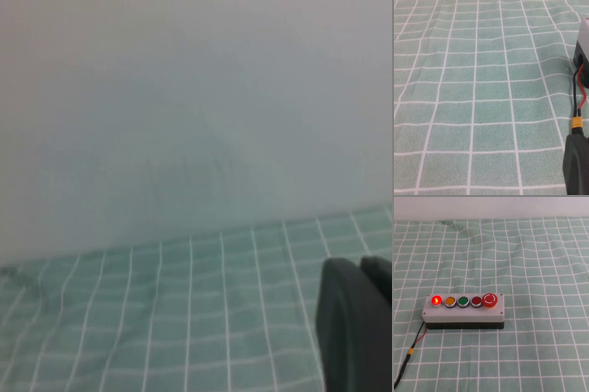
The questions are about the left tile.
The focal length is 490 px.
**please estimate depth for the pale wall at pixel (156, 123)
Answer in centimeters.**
67 centimeters.

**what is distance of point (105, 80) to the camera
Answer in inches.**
25 inches.

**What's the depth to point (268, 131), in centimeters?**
68 centimeters.

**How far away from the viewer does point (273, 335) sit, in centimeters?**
57 centimeters.

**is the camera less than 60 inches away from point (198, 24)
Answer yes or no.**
Yes.

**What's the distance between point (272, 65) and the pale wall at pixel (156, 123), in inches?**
7 inches.

